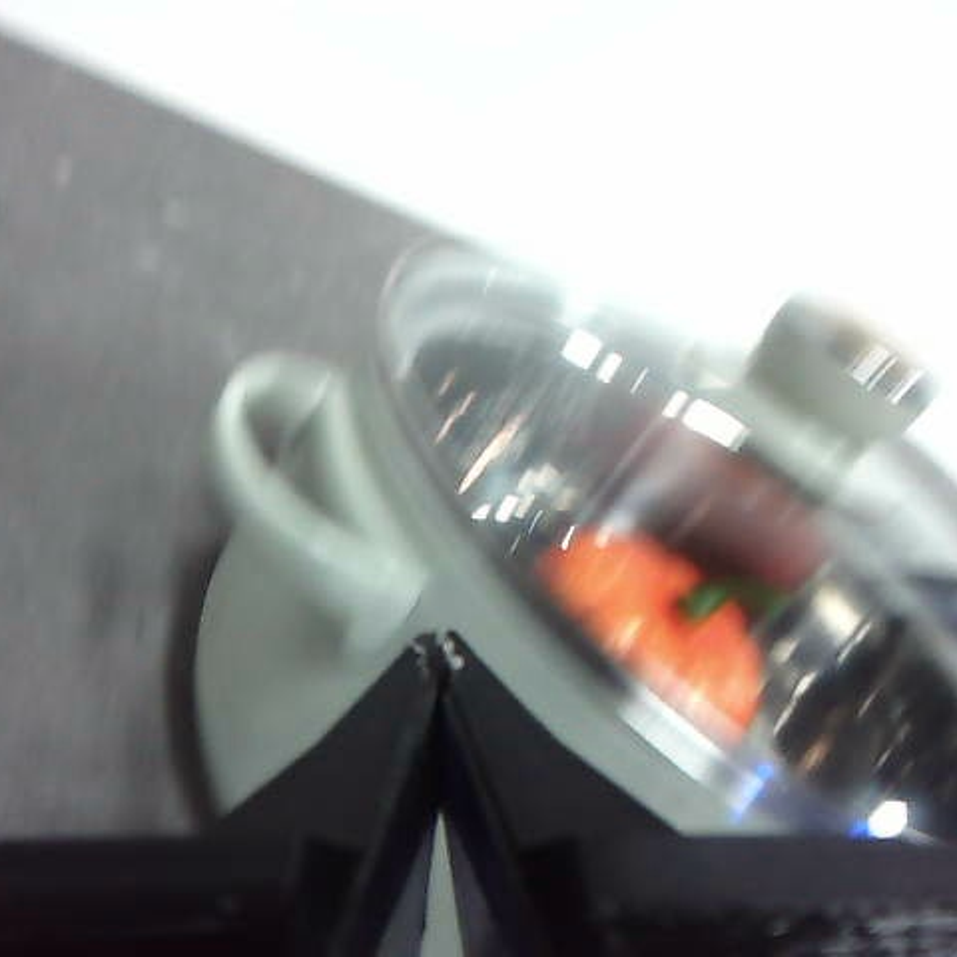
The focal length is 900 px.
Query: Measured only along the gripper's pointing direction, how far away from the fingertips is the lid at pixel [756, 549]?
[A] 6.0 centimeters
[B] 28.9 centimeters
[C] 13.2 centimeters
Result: C
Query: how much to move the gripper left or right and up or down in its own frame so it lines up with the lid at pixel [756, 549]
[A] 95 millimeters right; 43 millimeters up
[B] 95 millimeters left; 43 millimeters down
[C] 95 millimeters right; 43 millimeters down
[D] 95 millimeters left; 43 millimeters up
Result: C
